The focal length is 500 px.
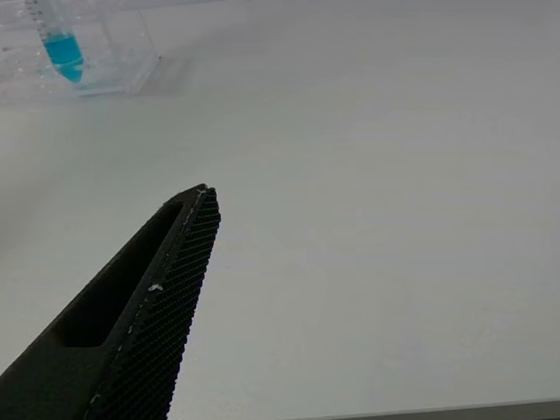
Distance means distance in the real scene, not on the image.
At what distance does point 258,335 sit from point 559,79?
376mm

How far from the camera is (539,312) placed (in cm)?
26.3

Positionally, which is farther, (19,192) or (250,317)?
(19,192)

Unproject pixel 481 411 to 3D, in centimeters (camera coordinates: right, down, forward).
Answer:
(10.0, 10.1, 23.4)

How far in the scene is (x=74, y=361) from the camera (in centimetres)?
7.7

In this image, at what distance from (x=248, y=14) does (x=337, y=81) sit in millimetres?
254

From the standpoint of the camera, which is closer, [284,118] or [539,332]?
[539,332]

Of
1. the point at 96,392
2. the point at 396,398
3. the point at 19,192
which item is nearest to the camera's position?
the point at 96,392

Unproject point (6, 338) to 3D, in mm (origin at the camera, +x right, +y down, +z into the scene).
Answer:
(-160, 77, 321)

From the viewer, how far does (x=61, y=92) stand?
56.9 cm

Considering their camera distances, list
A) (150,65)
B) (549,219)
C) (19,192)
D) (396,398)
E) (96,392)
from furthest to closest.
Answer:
(150,65) > (19,192) > (549,219) > (396,398) > (96,392)

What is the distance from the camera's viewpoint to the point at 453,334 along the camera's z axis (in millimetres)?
265

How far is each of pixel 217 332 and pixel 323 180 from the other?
14.7 cm

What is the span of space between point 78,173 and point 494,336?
353 millimetres

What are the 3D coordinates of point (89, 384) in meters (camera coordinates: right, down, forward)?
(-0.026, 0.024, 0.073)

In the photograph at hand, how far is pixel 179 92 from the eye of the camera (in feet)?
1.774

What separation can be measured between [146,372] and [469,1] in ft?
2.179

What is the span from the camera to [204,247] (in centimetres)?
11.4

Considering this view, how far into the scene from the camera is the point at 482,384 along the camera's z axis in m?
0.240

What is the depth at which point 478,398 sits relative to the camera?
23.5 cm

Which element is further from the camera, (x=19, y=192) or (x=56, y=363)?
(x=19, y=192)

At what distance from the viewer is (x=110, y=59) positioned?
0.582m

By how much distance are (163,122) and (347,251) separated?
25.3cm
